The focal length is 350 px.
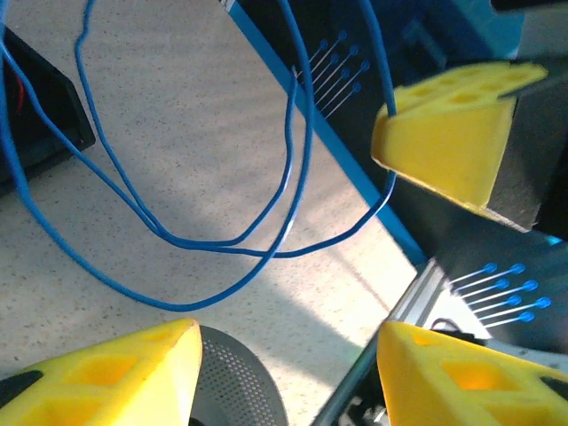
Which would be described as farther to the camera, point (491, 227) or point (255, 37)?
point (255, 37)

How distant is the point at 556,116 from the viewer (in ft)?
0.362

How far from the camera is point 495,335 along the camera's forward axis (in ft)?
2.251

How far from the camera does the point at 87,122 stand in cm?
36.4

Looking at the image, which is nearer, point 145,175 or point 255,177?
point 145,175

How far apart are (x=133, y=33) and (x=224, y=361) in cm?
50.0

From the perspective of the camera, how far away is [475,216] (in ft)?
2.071

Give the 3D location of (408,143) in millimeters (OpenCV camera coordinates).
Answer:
(41, -23, 112)

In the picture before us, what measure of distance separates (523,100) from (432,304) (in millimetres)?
609

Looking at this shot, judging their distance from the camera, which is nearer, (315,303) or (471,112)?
(471,112)

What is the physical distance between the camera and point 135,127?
17.79 inches

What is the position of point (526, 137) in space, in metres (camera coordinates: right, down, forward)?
(0.077, -0.024, 0.108)

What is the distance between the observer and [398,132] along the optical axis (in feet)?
0.368

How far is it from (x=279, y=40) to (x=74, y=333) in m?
0.673

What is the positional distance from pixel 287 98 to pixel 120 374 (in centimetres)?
66.2

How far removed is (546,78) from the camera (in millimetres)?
112

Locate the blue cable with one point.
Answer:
(213,244)

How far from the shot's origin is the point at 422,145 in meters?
0.111
